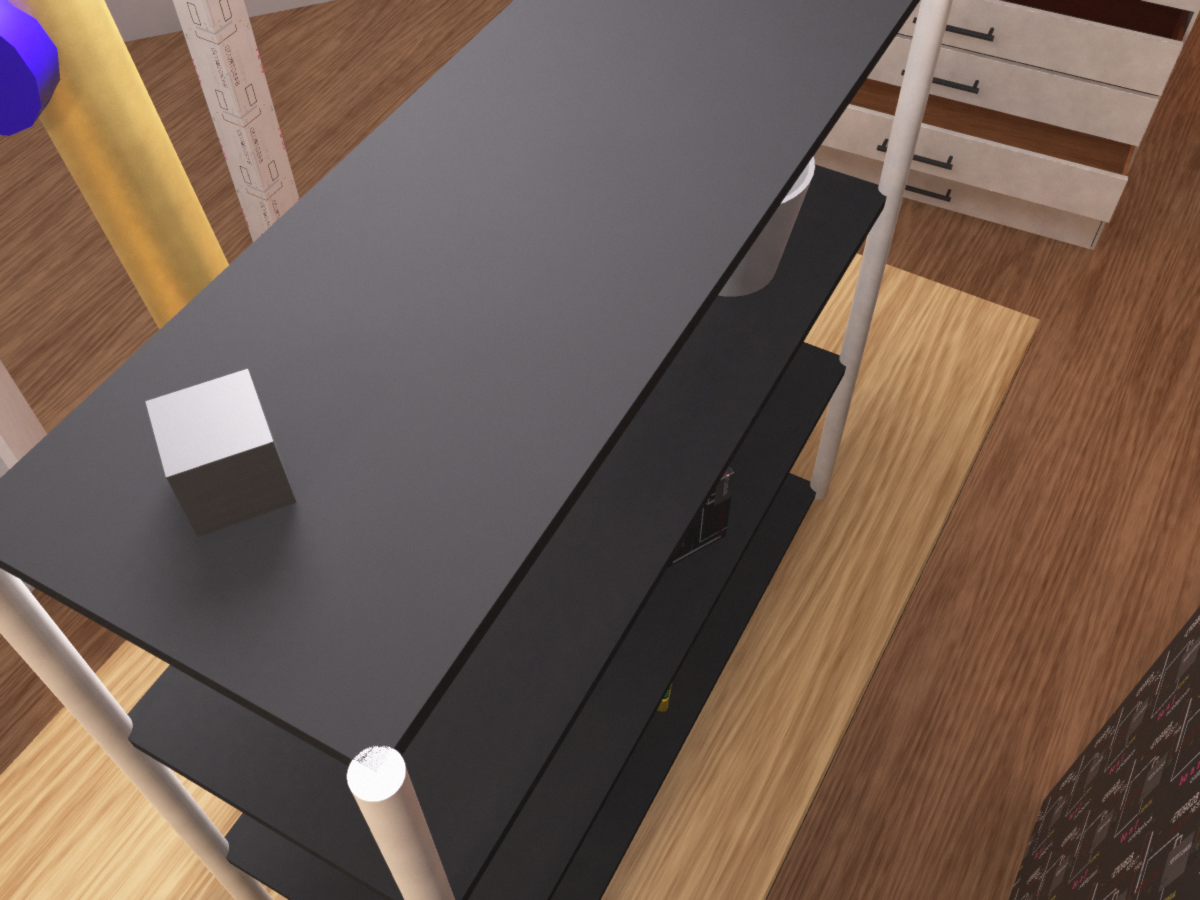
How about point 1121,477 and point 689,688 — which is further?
point 1121,477

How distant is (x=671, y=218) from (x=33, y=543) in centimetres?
26.9

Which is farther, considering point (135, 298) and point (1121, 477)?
point (135, 298)

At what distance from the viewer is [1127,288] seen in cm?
244.8

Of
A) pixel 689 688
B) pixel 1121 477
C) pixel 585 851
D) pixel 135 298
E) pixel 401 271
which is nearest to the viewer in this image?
pixel 401 271

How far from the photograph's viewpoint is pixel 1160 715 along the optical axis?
1.24m

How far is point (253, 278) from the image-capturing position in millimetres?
453

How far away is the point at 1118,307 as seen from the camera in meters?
2.41

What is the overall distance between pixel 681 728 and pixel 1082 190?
1.75 m

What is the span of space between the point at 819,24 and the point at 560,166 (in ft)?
0.54

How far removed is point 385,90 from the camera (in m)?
2.91

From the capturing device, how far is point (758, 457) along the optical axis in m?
0.80

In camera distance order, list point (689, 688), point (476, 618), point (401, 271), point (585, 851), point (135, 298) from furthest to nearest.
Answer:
point (135, 298) > point (689, 688) > point (585, 851) > point (401, 271) > point (476, 618)

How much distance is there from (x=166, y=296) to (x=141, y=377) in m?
0.32

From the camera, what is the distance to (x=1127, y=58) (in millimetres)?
2069

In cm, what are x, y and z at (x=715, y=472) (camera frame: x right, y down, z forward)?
(6.0, 1.2, 59.3)

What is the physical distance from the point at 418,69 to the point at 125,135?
8.131 feet

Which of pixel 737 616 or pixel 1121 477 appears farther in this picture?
pixel 1121 477

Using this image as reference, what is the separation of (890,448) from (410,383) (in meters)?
0.69

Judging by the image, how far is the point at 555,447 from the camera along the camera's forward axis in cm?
40.0

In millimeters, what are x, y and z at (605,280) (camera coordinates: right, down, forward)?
(2, -67, 450)

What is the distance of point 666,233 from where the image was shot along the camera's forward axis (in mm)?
467

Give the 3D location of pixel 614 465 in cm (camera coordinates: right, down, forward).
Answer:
(0.8, 0.8, 59.6)
